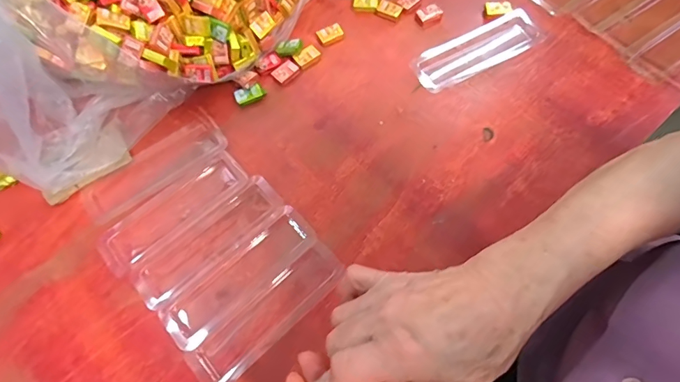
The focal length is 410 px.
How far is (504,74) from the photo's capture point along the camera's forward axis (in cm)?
40.8

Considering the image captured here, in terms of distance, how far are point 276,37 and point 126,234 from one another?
24.8 cm

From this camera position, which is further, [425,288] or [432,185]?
[432,185]

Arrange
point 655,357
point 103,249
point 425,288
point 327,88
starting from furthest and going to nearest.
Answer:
point 327,88, point 103,249, point 655,357, point 425,288

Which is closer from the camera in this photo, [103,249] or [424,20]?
[103,249]

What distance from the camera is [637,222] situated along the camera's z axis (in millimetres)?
263

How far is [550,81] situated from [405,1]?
0.567 ft

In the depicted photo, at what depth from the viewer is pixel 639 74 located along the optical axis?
1.315ft

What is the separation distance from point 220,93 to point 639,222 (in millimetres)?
372

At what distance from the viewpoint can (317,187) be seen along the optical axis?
378 millimetres

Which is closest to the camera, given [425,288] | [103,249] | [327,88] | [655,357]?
[425,288]

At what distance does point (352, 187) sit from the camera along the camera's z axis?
37.8 centimetres

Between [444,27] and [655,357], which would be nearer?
[655,357]

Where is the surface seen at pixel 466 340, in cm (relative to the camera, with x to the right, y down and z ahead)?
(6.9, 8.2, 22.5)

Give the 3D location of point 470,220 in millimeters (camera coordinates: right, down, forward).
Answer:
(114, 26, 358)

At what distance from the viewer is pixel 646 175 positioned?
11.11 inches

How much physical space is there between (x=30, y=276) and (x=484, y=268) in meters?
0.382

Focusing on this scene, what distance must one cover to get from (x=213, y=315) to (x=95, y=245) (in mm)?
130

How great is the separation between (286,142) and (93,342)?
0.776 ft

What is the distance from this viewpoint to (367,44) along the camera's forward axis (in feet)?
1.439

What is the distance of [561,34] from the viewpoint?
16.63 inches

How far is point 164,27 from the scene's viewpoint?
379mm

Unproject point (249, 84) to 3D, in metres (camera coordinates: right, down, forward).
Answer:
(-0.091, -0.107, 0.414)
